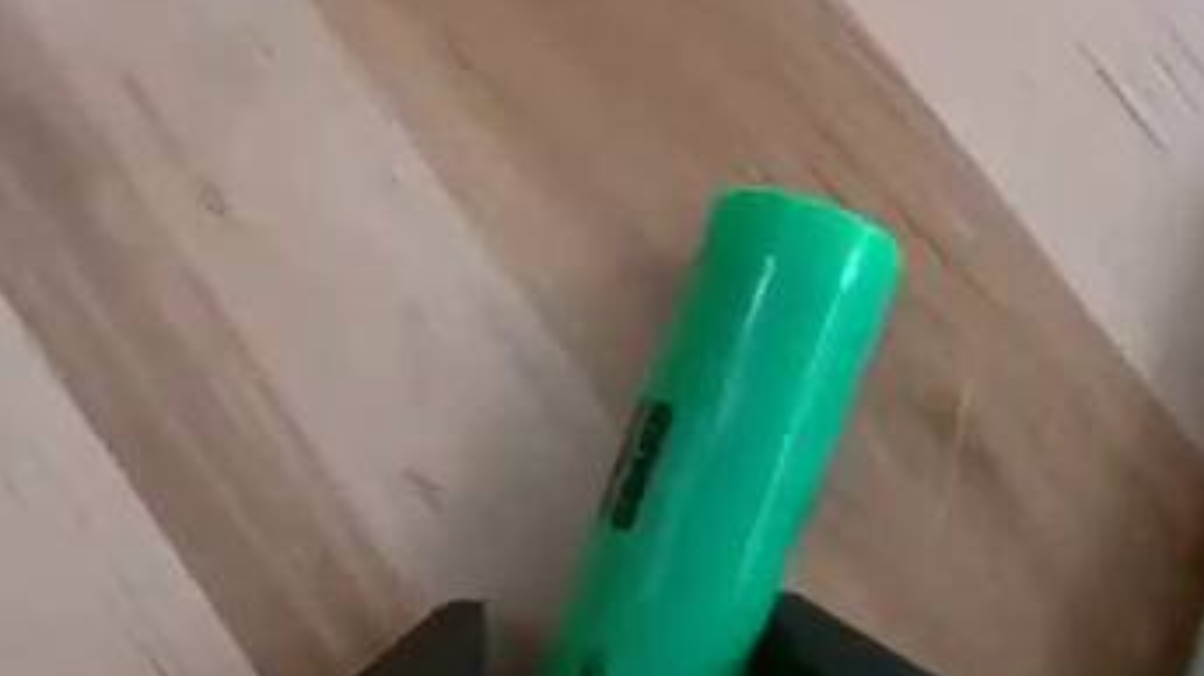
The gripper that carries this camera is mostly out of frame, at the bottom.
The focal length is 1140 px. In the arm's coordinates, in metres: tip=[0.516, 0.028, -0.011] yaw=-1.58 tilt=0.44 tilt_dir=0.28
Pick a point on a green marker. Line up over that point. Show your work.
Green marker: at (687, 576)
Going straight down, the gripper lands at: (636, 643)
Gap right in the image ~ 0.005 m
Gap up in the image ~ 0.007 m
Image right, in the arm's axes = (cos(yaw), sin(yaw)) = (cos(-1.58), sin(-1.58)) = (-0.009, -1.000)
Image up, in the arm's axes = (-sin(yaw), cos(yaw)) = (1.000, -0.009)
Move = gap right * image right + gap up * image up = 0.005 * (-0.009, -1.000) + 0.007 * (1.000, -0.009) = (0.007, -0.005) m
Goal = tip + move = (0.516, 0.028) + (0.007, -0.005) = (0.523, 0.023) m
Distance to move = sqrt(0.007**2 + (-0.005)**2) = 0.009 m
Lined up before the move (within 0.02 m)? 0.009 < 0.02, so yes
